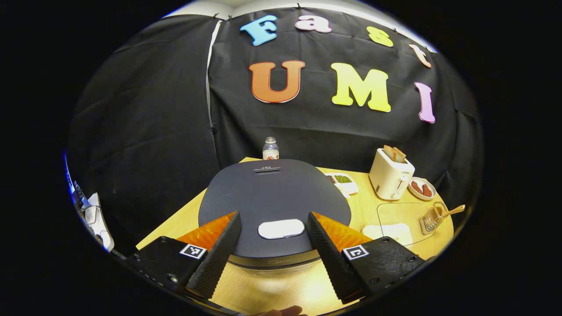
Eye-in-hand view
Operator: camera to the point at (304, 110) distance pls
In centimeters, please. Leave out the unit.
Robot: 66.9
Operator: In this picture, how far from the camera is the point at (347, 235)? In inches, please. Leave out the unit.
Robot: 3.5
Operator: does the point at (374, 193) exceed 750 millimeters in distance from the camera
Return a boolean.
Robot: false
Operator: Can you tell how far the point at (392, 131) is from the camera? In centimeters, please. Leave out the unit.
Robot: 56.6
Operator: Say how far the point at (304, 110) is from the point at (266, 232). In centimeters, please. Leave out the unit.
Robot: 67.2
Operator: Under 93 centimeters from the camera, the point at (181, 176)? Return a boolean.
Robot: true
